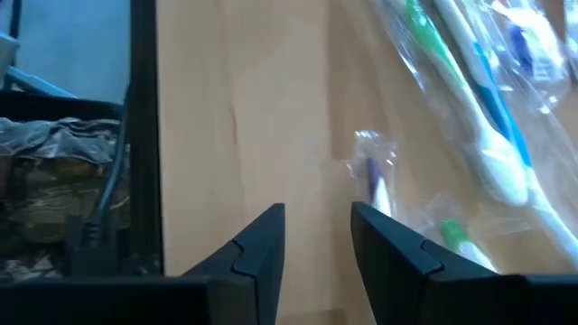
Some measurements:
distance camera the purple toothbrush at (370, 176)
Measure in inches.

roughly 5.4 inches

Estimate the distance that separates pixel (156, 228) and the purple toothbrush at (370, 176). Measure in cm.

roughly 11.7 centimetres

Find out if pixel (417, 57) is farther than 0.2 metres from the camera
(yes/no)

no

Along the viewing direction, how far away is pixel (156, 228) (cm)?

roughly 15.9 centimetres

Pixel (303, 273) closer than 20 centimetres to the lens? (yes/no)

yes

